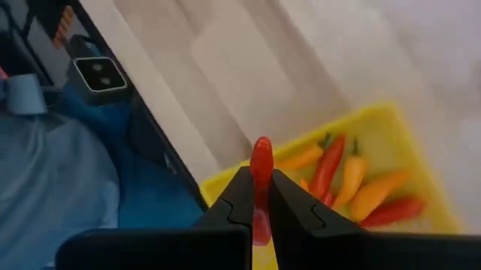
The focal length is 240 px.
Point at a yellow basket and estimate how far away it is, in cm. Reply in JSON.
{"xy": [374, 124], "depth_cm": 17.7}
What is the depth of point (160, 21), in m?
0.24
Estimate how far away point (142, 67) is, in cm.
27.5
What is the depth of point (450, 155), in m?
0.16
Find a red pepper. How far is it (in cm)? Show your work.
Position in the image: (329, 160)
Edges: (318, 162), (336, 169)
Apparent size = sqrt((336 - 318)**2 + (169 - 162)**2) = 19 px
Actual size ~ 1.5 cm
Distance = focal length * actual size / apparent size = 240 * 1.5 / 19 = 18.9 cm
